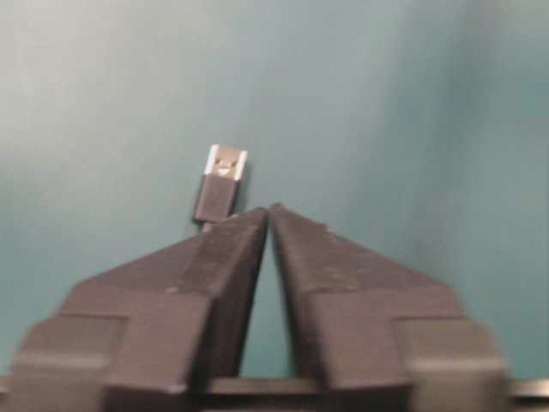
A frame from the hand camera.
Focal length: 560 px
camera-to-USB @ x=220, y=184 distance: 19.9 cm
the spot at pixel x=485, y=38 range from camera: 23.7 cm
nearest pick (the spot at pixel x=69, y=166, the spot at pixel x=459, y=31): The spot at pixel x=69, y=166
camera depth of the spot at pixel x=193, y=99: 22.2 cm
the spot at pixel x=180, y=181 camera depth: 20.4 cm
